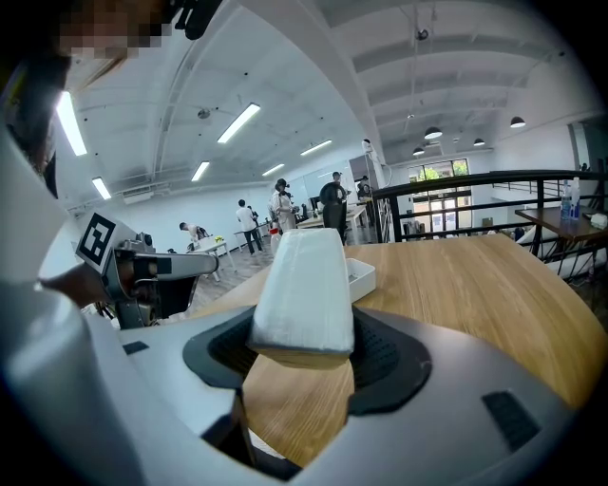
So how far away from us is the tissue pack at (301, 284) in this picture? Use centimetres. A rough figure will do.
8 centimetres
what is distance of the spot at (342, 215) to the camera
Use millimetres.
1248 millimetres
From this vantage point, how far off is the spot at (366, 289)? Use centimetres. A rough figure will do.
37 centimetres
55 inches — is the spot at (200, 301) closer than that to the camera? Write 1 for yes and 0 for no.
0
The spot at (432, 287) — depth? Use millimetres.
306 millimetres
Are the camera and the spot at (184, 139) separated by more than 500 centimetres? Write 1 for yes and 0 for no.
0
